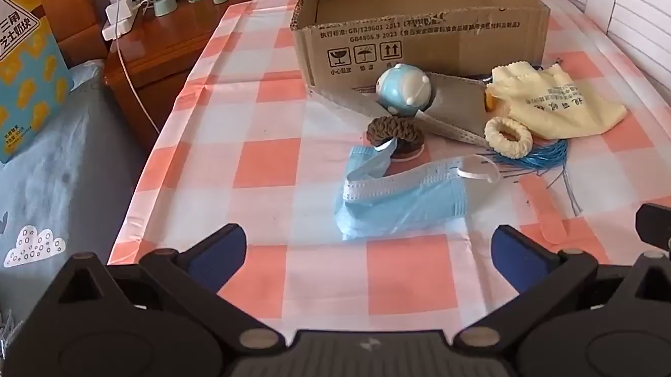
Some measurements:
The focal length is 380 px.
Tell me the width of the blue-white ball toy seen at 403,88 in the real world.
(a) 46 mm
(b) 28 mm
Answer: (a) 46 mm
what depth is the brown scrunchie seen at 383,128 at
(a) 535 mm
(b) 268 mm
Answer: (b) 268 mm
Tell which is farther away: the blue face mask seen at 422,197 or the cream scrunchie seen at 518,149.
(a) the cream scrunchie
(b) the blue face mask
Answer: (a) the cream scrunchie
